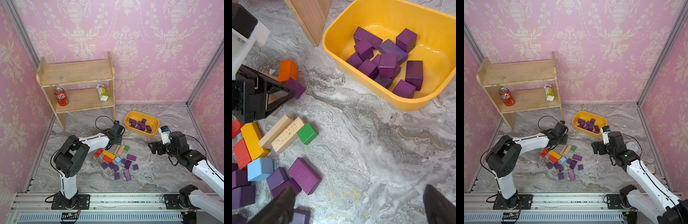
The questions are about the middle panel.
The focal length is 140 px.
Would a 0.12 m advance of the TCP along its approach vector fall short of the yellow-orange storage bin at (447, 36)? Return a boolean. true
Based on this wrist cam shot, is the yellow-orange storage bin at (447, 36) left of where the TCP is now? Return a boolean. false
